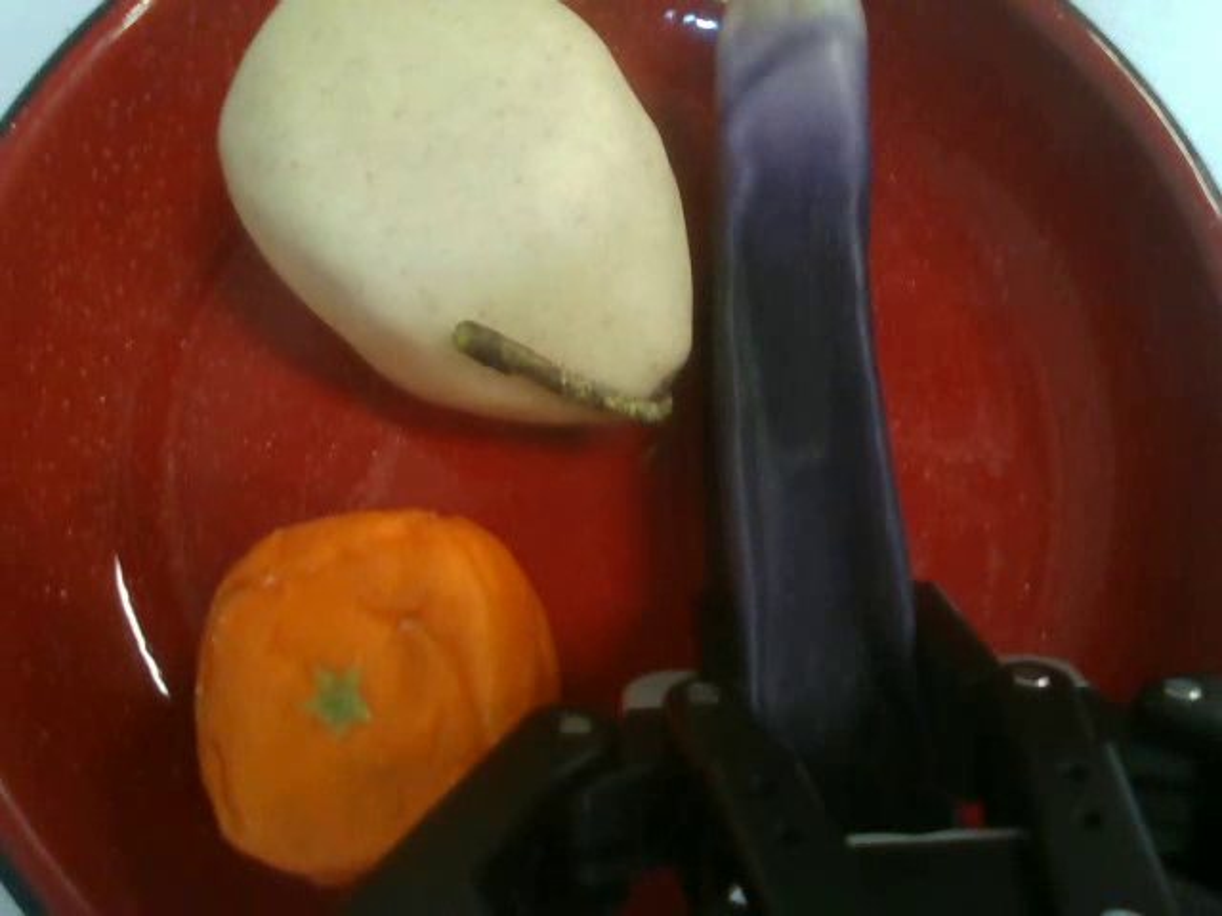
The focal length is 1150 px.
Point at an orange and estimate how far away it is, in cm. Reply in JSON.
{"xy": [373, 687], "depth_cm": 17.2}
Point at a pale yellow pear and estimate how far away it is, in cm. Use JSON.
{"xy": [459, 208], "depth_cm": 18.2}
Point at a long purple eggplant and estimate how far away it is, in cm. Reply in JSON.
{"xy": [814, 380], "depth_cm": 18.5}
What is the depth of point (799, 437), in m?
0.182
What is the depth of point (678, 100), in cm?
24.7
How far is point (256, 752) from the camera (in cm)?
16.9
